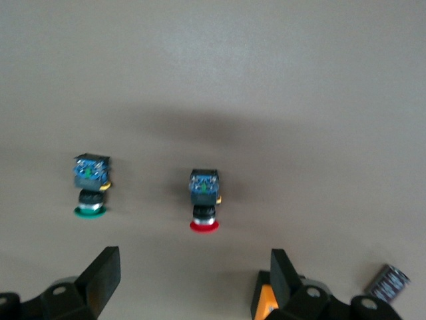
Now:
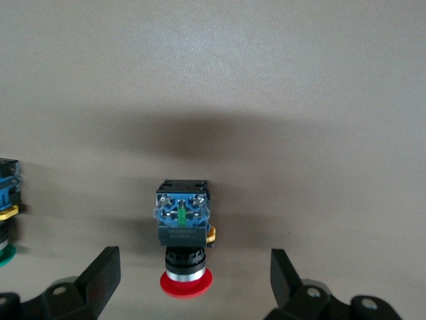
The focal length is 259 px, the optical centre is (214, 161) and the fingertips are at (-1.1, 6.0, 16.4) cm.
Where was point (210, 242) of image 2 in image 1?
[218, 203]
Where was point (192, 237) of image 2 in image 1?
[209, 200]
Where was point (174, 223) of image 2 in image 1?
[199, 192]
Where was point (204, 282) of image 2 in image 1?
[214, 225]
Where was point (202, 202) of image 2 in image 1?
[214, 181]
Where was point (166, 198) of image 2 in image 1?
[195, 178]
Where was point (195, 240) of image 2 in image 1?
[210, 202]
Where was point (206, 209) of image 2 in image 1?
[217, 184]
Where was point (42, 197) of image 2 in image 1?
[122, 178]
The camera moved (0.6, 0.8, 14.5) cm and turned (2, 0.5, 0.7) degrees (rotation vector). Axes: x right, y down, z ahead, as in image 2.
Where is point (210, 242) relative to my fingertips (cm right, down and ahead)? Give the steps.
In image 1: (218, 203)
Lens distortion: small
With the camera's turn undone = (218, 203) rotated by (-2, -0.5, -0.7) degrees = (216, 212)
Shift in y = 212 − 242 = -30 px
Pixels from centre = 212 − 161 = 51 px
Depth = (focal length × move down − pixels from centre × move ahead) ÷ shift = (259 × 0.8 − 51 × 14.5) ÷ (-30) = (207.2 − 739.5) ÷ (-30) = -532.3 ÷ (-30) = 17.7 cm
Right of the camera = (x − centre x) × depth ÷ focal length = (210 − 214) × 17.7 ÷ 259 = -0.3 cm
Down from the camera = (y − centre y) × depth ÷ focal length = (242 − 161) × 17.7 ÷ 259 = 5.5 cm
From the fingertips = (right, down, depth) − fingertips = (-0.3, 5.5, 17.7) − (-1.1, 6.0, 16.4) = (0.8, -0.5, 1.3) cm
Would closing now pinch that exact spot? maybe
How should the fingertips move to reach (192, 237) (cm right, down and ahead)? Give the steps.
In image 1: (209, 200)
Lens distortion: small
With the camera's turn undone = (209, 200) rotated by (-2, -0.5, -0.7) degrees = (207, 209)
Shift in y = 209 − 237 = -28 px
Pixels from centre = 209 − 161 = 48 px
Depth = (focal length × move down − pixels from centre × move ahead) ÷ shift = (259 × 0.8 − 48 × 14.5) ÷ (-28) = (207.2 − 696) ÷ (-28) = -488.8 ÷ (-28) = 17.5 cm
Right of the camera = (x − centre x) × depth ÷ focal length = (192 − 214) × 17.5 ÷ 259 = -1.5 cm
Down from the camera = (y − centre y) × depth ÷ focal length = (237 − 161) × 17.5 ÷ 259 = 5.1 cm
From the fingertips = (right, down, depth) − fingertips = (-1.5, 5.1, 17.5) − (-1.1, 6.0, 16.4) = (-0.4, -0.9, 1.1) cm
Would closing now pinch that exact spot? maybe
